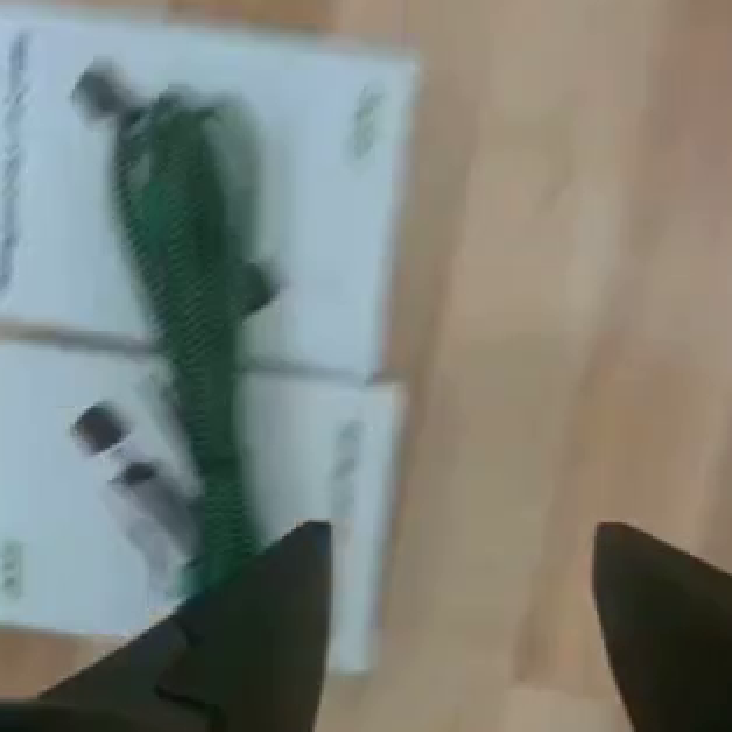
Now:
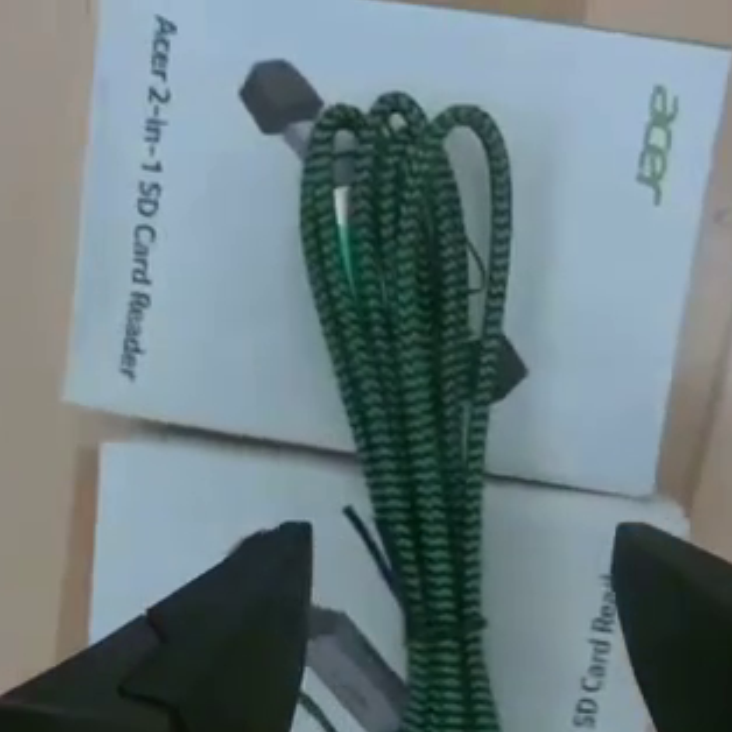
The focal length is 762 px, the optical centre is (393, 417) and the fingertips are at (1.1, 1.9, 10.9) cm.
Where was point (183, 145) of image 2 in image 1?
[32, 129]
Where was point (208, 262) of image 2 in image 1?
[54, 213]
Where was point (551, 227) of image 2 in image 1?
[291, 185]
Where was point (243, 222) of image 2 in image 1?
[76, 184]
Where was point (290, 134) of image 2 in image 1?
[103, 125]
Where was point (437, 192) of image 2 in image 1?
[207, 161]
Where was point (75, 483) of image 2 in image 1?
out of view
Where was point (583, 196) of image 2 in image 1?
[314, 163]
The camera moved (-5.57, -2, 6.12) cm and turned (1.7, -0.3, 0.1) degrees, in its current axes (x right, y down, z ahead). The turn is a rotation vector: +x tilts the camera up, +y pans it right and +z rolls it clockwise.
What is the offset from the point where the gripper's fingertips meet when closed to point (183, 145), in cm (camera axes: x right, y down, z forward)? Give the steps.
Same point in image 1: (32, 129)
Lens distortion: small
Without the rotation = (32, 129) rotated by (-1.7, 0.3, -0.1) degrees = (40, 156)
Disparity in x = 40 - 183 = -143 px
Pixels from centre = 40 - 393 = -353 px
Depth = (focal length · move right - pixels from centre · move ahead) / disparity = (762 · (-5.57) - (-353) · 6.12) / (-143) = (-4244.34 - (-2160.36)) / (-143) = -2083.98 / (-143) = 14.6 cm
Right of the camera = (x - centre x) · depth / focal length = (183 - 393) · 14.6 / 762 = -4.0 cm
Down from the camera = (y - centre y) · depth / focal length = (145 - 417) · 14.6 / 762 = -5.2 cm
Offset = (right, down, depth) - fingertips = (-4.0, -5.2, 14.6) - (1.1, 1.9, 10.9) = (-5.1, -7.1, 3.7) cm
Would the fingertips close on that exact spot? no
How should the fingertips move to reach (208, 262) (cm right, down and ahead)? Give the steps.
Same point in image 1: (54, 213)
Lens distortion: small
Without the rotation = (54, 213) rotated by (-1.7, 0.3, -0.1) degrees = (61, 238)
Disparity in x = 61 - 208 = -147 px
Pixels from centre = 61 - 393 = -332 px
Depth = (focal length · move right - pixels from centre · move ahead) / disparity = (762 · (-5.57) - (-332) · 6.12) / (-147) = (-4244.34 - (-2031.84)) / (-147) = -2212.5 / (-147) = 15.1 cm
Right of the camera = (x - centre x) · depth / focal length = (208 - 393) · 15.1 / 762 = -3.7 cm
Down from the camera = (y - centre y) · depth / focal length = (262 - 417) · 15.1 / 762 = -3.1 cm
Offset = (right, down, depth) - fingertips = (-3.7, -3.1, 15.1) - (1.1, 1.9, 10.9) = (-4.8, -5.0, 4.2) cm
Would the fingertips close on that exact spot? no
